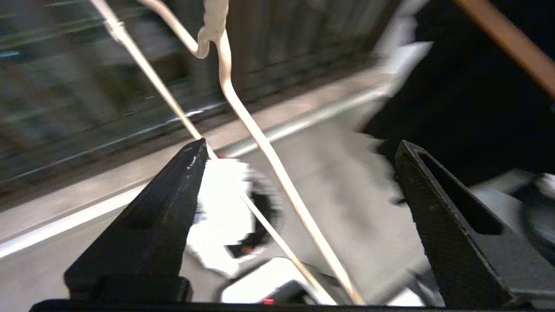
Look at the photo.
Compare the depth of the spot at (323, 197) and the spot at (237, 196). Which is farther? -> the spot at (323, 197)
Depth reading at the spot at (57, 127)? -> approx. 81.7 cm
What is the depth value of the spot at (79, 126)? -> approx. 86.0 cm
how far away is the spot at (144, 155) from the camera in this shot -> approx. 115.0 cm
